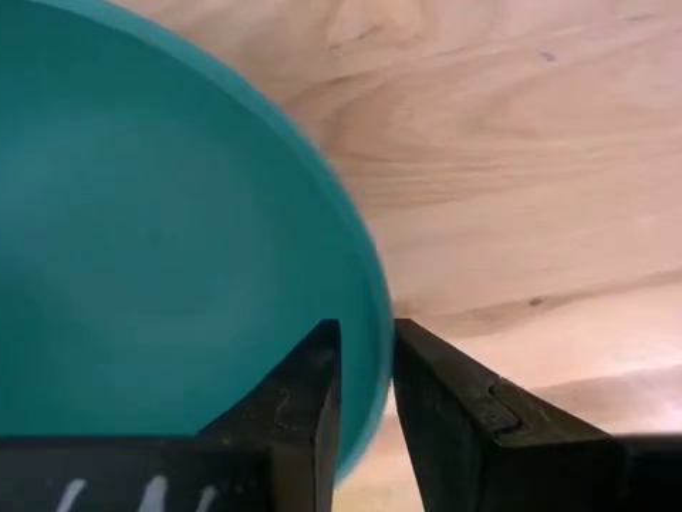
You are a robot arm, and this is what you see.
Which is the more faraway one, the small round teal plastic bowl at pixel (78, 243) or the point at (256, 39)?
The small round teal plastic bowl at pixel (78, 243).

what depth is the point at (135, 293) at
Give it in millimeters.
164 mm.

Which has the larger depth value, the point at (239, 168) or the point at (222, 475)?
The point at (239, 168).

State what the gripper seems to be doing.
grasping a bowl by its rim

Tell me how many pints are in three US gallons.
There are 24 pints in three US gallons.

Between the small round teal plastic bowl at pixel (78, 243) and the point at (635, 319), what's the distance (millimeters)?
212 mm.

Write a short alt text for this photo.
Black gripper at the edge of a teal bowl

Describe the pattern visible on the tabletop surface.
wood grain with small knots

